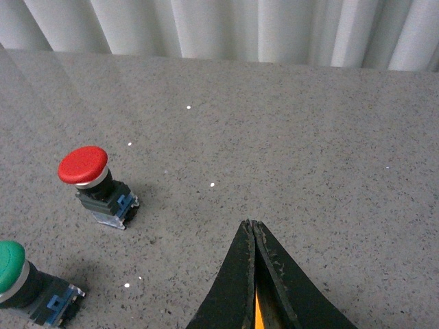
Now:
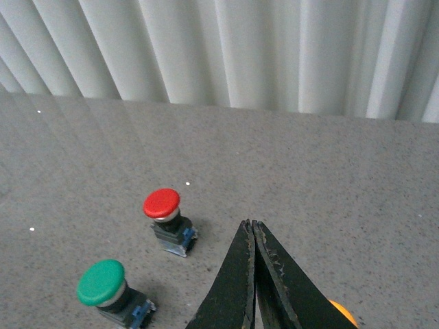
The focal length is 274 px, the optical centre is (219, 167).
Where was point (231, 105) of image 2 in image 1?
[183, 56]
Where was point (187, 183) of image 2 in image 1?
[129, 143]
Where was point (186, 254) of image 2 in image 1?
[125, 226]
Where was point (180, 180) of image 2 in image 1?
[121, 140]
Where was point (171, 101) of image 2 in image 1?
[112, 52]
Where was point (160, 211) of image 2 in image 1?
[80, 175]
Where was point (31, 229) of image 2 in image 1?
out of view
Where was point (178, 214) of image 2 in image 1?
[107, 177]
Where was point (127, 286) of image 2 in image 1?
[35, 273]
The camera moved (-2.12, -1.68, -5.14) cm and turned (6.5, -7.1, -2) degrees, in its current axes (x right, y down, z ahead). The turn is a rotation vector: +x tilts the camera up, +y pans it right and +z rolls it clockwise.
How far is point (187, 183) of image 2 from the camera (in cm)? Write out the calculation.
In image 1: (129, 143)
Lens distortion: small
With the camera's turn undone = (129, 143) rotated by (-6.5, 7.1, 2) degrees = (166, 172)
Shift in x = 166 − 187 = -21 px
Pixels from centre = 166 − 219 = -53 px
Depth = (focal length × move right − pixels from centre × move ahead) ÷ shift = (274 × (-2.12) − (-53) × (-5.14)) ÷ (-21) = (-580.88 − 272.42) ÷ (-21) = -853.3 ÷ (-21) = 40.6 cm
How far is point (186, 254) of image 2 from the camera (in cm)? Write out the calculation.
In image 1: (125, 226)
Lens distortion: small
With the camera's turn undone = (125, 226) rotated by (-6.5, 7.1, 2) degrees = (157, 254)
Shift in x = 157 − 186 = -29 px
Pixels from centre = 157 − 219 = -62 px
Depth = (focal length × move right − pixels from centre × move ahead) ÷ shift = (274 × (-2.12) − (-62) × (-5.14)) ÷ (-29) = (-580.88 − 318.68) ÷ (-29) = -899.56 ÷ (-29) = 31.0 cm
